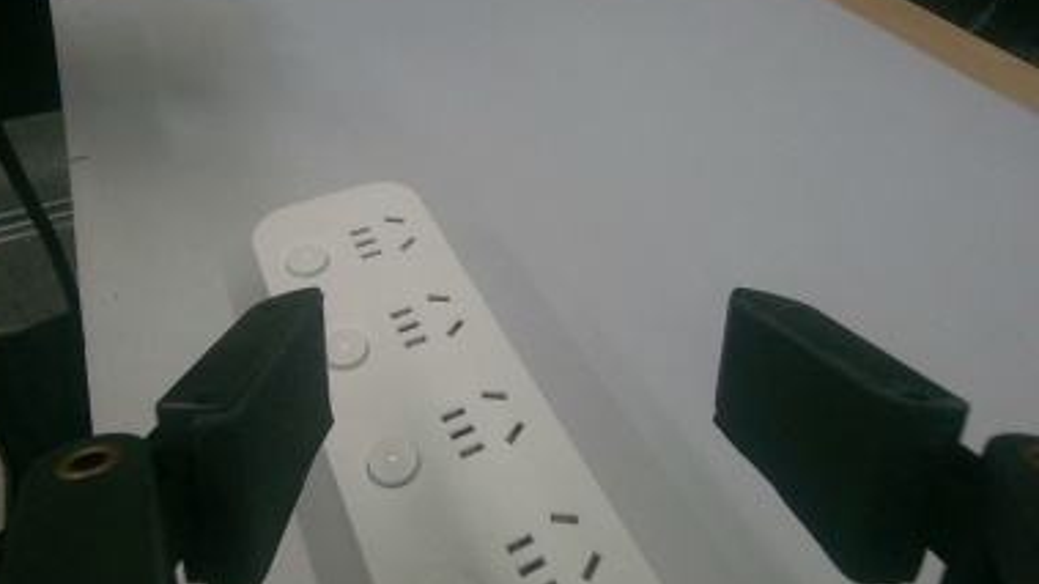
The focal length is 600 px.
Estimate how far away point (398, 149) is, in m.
0.314
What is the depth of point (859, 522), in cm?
7.1
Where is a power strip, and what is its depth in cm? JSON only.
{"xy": [492, 536], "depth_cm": 16.1}
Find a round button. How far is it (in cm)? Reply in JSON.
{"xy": [396, 453], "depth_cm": 17.4}
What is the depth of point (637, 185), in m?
0.302
